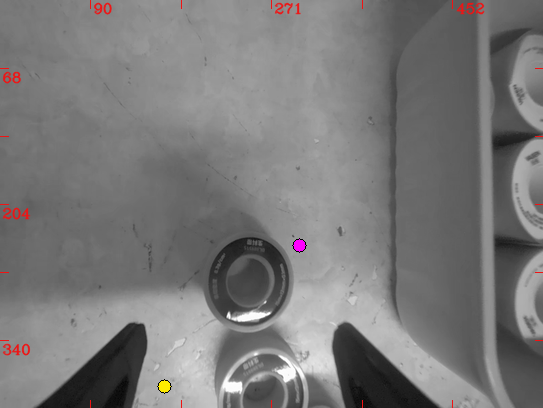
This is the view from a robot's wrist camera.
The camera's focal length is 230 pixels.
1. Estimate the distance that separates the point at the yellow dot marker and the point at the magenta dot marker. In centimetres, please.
roughly 11.8 cm
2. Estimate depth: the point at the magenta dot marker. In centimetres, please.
roughly 16.1 cm
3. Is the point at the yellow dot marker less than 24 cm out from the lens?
yes
